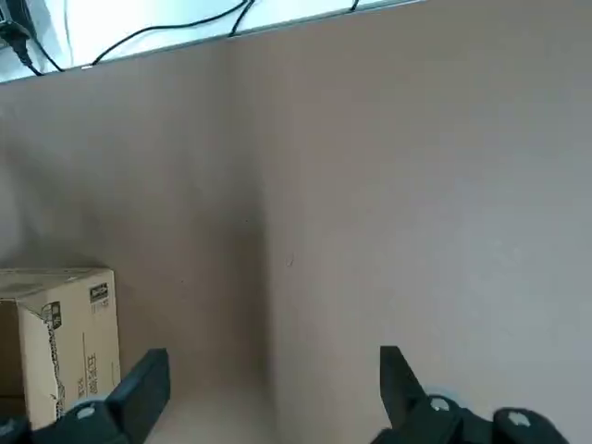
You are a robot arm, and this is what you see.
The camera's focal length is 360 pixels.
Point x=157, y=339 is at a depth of 25 in.
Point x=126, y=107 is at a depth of 24 in.
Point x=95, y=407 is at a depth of 4 in.
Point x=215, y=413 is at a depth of 25 in.
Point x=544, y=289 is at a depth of 23 in.
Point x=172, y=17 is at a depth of 23 in.
